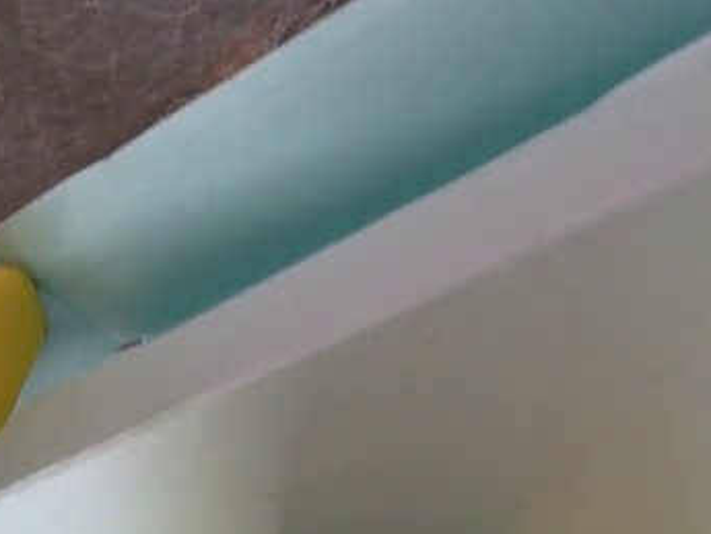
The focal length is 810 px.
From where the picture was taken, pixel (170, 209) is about 0.15 metres away.
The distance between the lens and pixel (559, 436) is 0.08 metres.
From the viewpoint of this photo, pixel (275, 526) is 0.09 metres away.
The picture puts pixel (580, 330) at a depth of 0.08 metres.
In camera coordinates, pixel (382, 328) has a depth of 0.08 metres.
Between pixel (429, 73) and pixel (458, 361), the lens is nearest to pixel (458, 361).
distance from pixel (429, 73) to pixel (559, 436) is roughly 0.07 metres
